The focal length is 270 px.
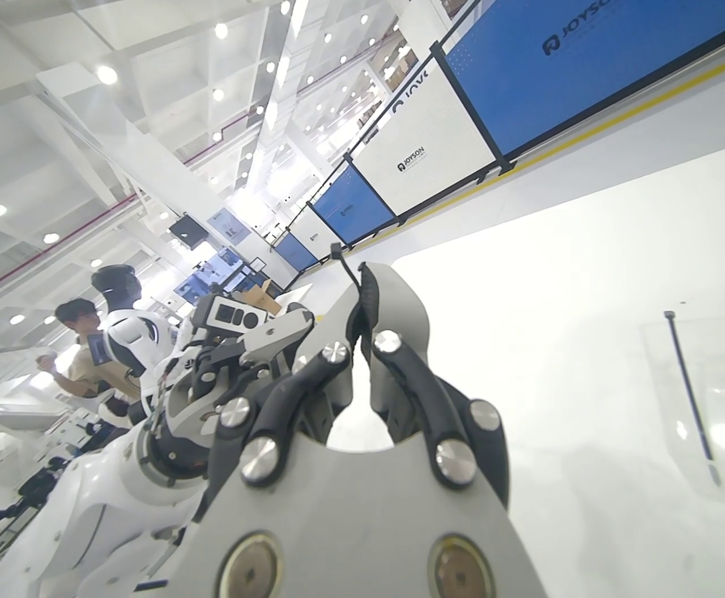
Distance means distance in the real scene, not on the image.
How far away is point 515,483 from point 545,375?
101 millimetres

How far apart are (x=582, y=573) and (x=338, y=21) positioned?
29.528ft

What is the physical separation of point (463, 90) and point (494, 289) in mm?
2277

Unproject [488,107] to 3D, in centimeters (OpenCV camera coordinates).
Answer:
(94.8, -139.5, 196.9)

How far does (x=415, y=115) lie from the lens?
2259mm

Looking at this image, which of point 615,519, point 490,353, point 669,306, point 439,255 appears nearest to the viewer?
point 615,519

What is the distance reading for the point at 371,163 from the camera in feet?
9.261

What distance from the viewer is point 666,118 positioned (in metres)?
1.315

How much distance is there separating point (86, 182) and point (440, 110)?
24.722ft

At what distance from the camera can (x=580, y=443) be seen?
0.196 m

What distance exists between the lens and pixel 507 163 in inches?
84.38

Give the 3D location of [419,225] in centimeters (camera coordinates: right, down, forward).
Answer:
(55.9, -64.4, 262.3)

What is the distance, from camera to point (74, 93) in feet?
12.206

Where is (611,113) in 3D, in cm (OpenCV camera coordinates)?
(163.5, -116.6, 169.6)

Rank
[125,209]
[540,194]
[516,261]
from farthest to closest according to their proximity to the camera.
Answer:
[125,209] → [540,194] → [516,261]

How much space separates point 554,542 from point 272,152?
26.258 ft

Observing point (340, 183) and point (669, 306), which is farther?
point (340, 183)

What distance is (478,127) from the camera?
209.3cm

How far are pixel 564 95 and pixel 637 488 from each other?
245.3 cm

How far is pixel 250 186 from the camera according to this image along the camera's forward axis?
21.757ft

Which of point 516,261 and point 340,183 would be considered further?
point 340,183

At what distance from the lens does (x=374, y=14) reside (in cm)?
647.2
